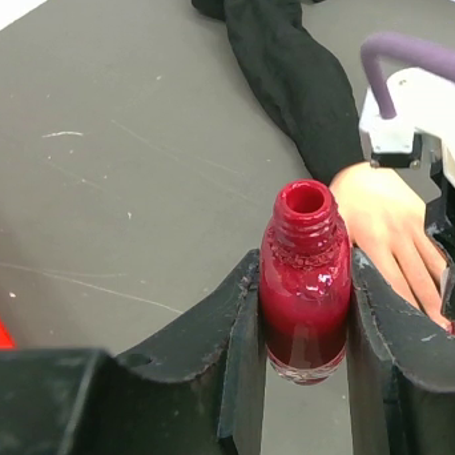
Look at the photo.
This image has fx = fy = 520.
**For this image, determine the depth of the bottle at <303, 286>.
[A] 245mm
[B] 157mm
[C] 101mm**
C

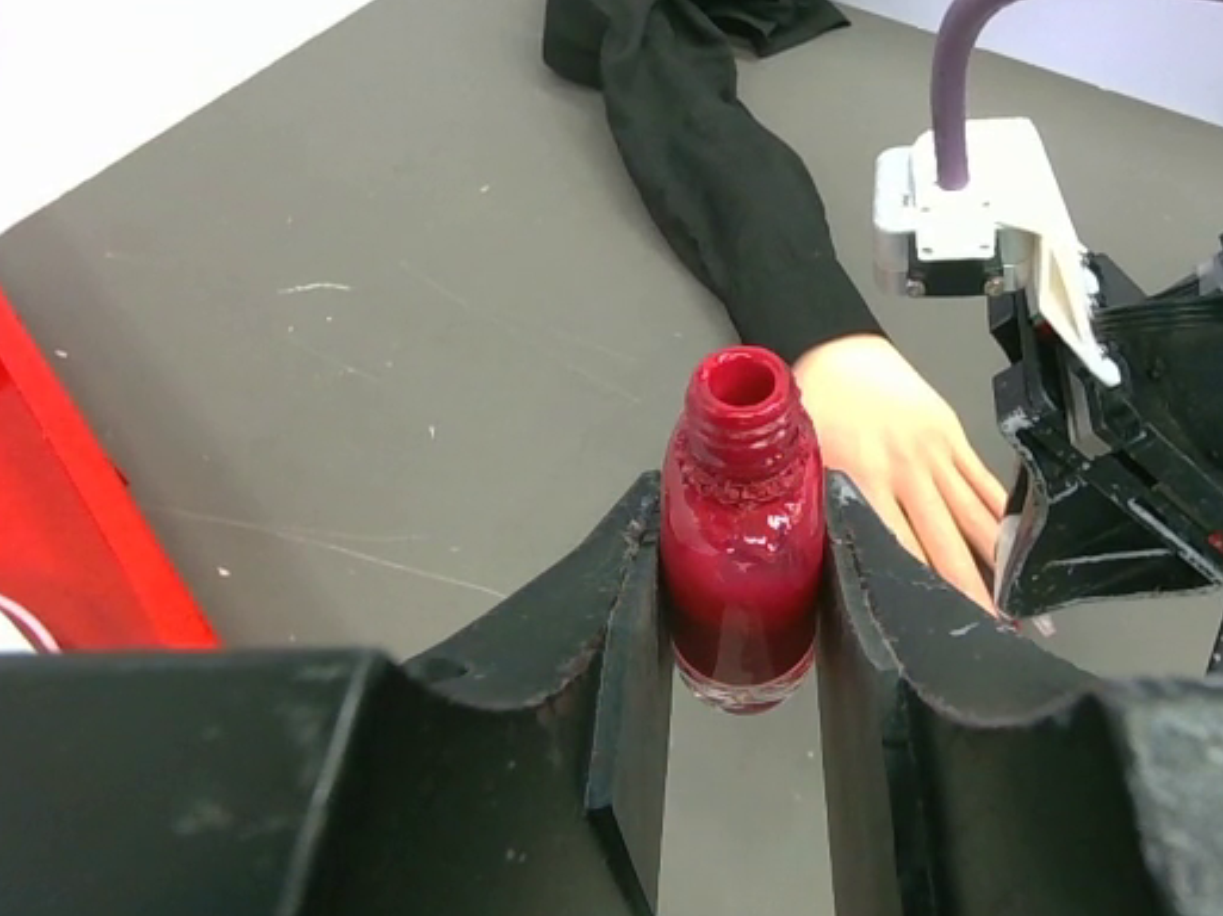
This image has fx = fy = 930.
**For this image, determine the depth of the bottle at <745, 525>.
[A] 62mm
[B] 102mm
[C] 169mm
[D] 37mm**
B

